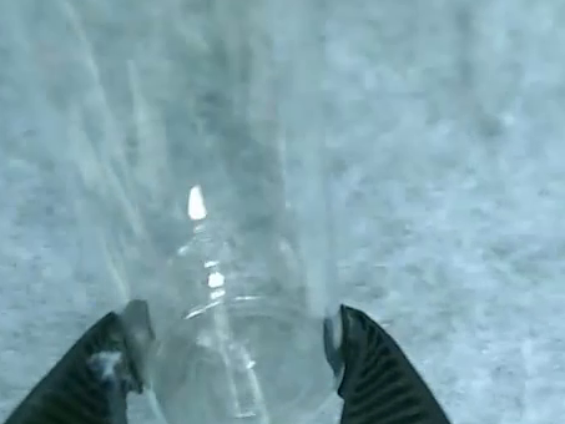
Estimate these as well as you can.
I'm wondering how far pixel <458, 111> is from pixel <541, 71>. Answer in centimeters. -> 1.5
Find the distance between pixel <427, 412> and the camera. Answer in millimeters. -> 90
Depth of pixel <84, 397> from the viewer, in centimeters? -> 9.2
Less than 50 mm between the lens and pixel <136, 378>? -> no
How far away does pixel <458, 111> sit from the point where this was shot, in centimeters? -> 10.3
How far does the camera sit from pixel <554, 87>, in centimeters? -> 10.1
